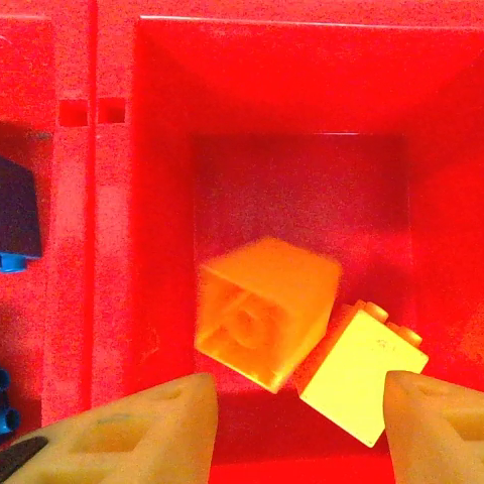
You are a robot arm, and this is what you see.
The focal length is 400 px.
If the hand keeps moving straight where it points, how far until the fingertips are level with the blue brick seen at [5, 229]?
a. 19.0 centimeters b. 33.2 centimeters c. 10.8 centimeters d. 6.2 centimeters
d. 6.2 centimeters
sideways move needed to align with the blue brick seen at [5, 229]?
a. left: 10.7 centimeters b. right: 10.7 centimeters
a. left: 10.7 centimeters
